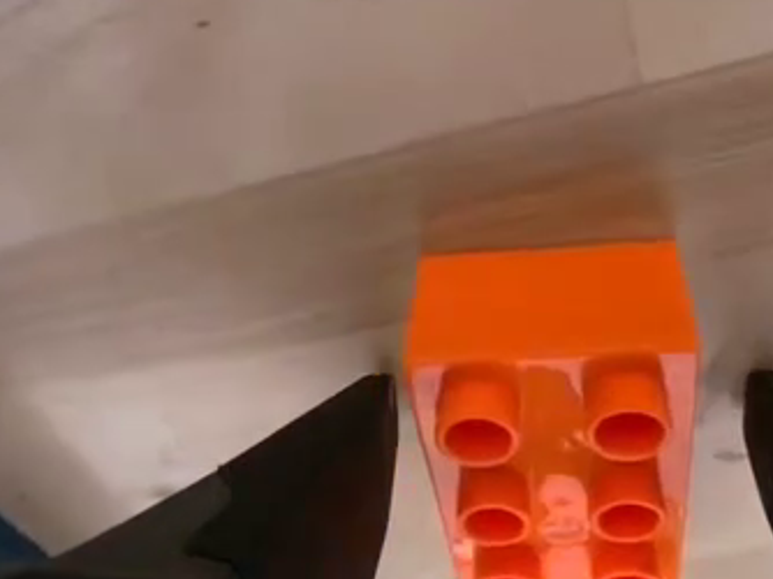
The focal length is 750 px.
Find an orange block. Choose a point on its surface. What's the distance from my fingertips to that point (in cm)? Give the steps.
Where the fingertips would meet: pixel (566, 409), depth ≈ 11.0 cm
Orange block: pixel (549, 355), depth ≈ 7.8 cm
Ahead = object depth − fingertip depth = 7.8 − 11.0 = -3.2 cm
Right of the fingertips ≈ -0.5 cm
Down from the fingertips ≈ -1.1 cm
Straight-line distance = √(ahead² + right² + down²) = √((-3.2)² + (-0.5)² + (-1.1)²) = 3.4 cm
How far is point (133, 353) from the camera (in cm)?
10.9
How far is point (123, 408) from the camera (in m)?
0.117
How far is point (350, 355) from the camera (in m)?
0.107
